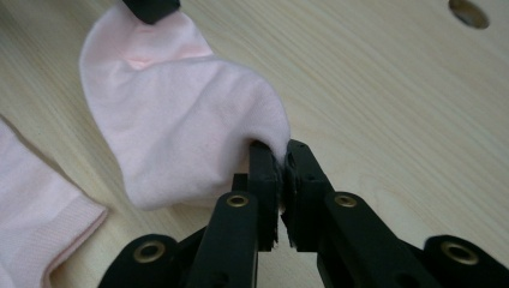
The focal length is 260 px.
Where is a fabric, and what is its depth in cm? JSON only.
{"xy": [183, 105], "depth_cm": 10.8}
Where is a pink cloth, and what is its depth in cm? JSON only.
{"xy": [49, 217], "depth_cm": 13.0}
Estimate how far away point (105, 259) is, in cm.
13.0
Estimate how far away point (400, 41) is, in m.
0.241
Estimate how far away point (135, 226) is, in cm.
13.8
